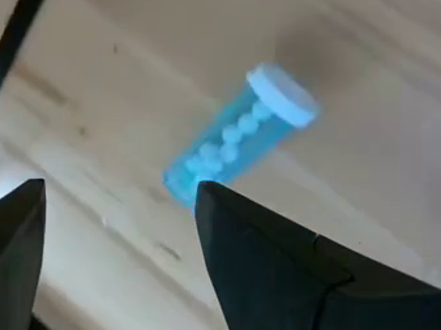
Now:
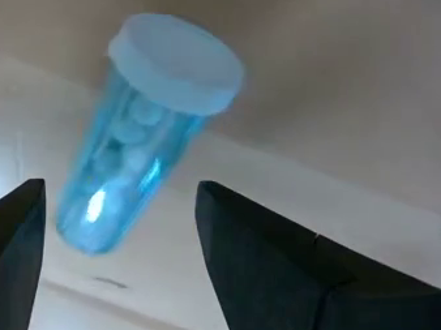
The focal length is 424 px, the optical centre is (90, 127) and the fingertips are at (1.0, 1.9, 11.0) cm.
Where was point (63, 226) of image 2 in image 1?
[168, 183]
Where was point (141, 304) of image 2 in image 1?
[184, 278]
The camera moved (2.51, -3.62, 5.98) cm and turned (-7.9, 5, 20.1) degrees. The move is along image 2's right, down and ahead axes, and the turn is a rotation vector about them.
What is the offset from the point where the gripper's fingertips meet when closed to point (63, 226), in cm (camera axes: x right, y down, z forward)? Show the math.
Same point in image 1: (168, 183)
Lens distortion: small
With the camera's turn undone = (168, 183) rotated by (7.9, -5, -20.1) degrees = (135, 102)
Parallax in y = 102 - 226 = -124 px
Pixels from centre = 102 - 127 = -25 px
Depth = (focal length · move down - pixels from centre · move ahead) / parallax = (424 · (-3.62) - (-25) · 5.98) / (-124) = (-1534.88 - (-149.5)) / (-124) = -1385.38 / (-124) = 11.2 cm
Right of the camera = (x - centre x) · depth / focal length = (63 - 90) · 11.2 / 424 = -0.7 cm
Down from the camera = (y - centre y) · depth / focal length = (226 - 127) · 11.2 / 424 = 2.6 cm
Offset = (right, down, depth) - fingertips = (-0.7, 2.6, 11.2) - (1.0, 1.9, 11.0) = (-1.7, 0.7, 0.2) cm
Would closing now pinch that exact spot? yes
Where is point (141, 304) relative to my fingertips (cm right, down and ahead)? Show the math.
Same point in image 1: (184, 278)
Lens distortion: small
With the camera's turn undone = (184, 278) rotated by (7.9, -5, -20.1) degrees = (178, 181)
Parallax in y = 181 - 304 = -123 px
Pixels from centre = 181 - 127 = 54 px
Depth = (focal length · move down - pixels from centre · move ahead) / parallax = (424 · (-3.62) - 54 · 5.98) / (-123) = (-1534.88 - 322.92) / (-123) = -1857.8 / (-123) = 15.1 cm
Right of the camera = (x - centre x) · depth / focal length = (141 - 90) · 15.1 / 424 = 1.8 cm
Down from the camera = (y - centre y) · depth / focal length = (304 - 127) · 15.1 / 424 = 6.3 cm
Offset = (right, down, depth) - fingertips = (1.8, 6.3, 15.1) - (1.0, 1.9, 11.0) = (0.8, 4.4, 4.1) cm
Would closing now pinch that exact spot? no
